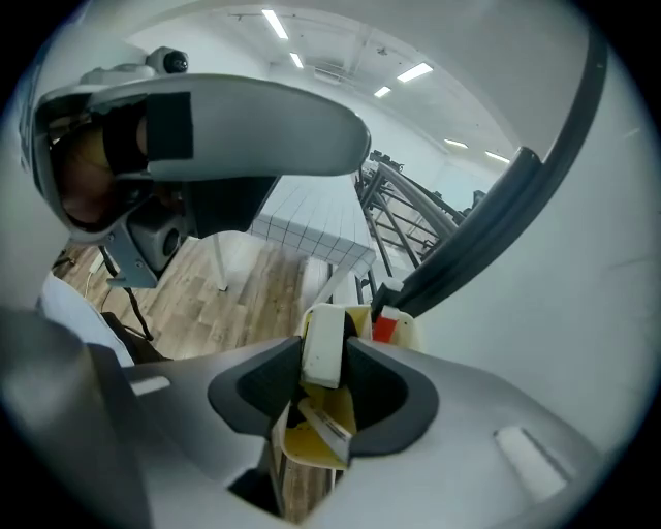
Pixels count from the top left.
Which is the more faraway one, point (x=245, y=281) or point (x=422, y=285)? Point (x=245, y=281)
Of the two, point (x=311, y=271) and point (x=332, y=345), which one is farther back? Point (x=311, y=271)
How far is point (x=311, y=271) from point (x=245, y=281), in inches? 23.3 inches
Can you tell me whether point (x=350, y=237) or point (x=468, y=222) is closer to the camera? Point (x=468, y=222)
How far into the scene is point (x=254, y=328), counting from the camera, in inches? 36.5 inches
